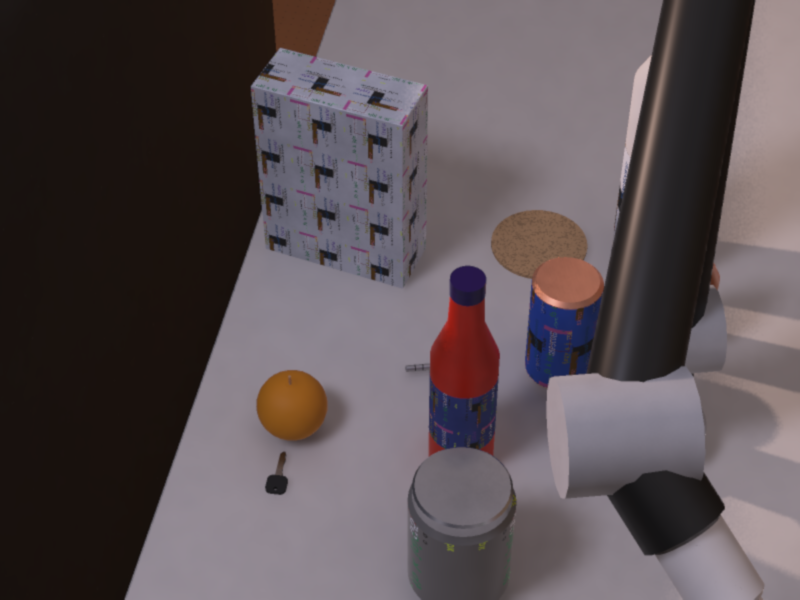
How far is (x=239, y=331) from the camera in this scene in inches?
60.10

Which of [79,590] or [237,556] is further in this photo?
[79,590]

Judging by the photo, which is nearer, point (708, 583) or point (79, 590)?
point (708, 583)

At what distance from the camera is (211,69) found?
2.325 m

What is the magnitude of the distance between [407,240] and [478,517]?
15.55 inches

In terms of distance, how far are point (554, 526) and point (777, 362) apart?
0.300 meters

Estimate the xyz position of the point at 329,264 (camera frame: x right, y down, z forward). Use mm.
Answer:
(-73, -37, 1584)

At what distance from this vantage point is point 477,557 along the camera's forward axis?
48.70 inches

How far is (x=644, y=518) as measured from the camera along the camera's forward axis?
3.009 ft

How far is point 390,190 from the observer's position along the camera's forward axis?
4.837 ft

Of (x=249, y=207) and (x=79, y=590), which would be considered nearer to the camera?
(x=79, y=590)

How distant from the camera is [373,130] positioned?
142.9 centimetres

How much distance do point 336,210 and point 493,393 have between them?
0.962ft

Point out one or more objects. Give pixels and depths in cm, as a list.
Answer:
- key (277, 478): 139.7 cm
- box (342, 165): 147.6 cm

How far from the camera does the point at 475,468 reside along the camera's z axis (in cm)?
125.0

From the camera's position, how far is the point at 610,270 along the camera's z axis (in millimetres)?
963

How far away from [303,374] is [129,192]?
67.8 centimetres

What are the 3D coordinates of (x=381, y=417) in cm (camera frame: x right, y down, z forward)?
(-1.7, 11.1, 145.0)
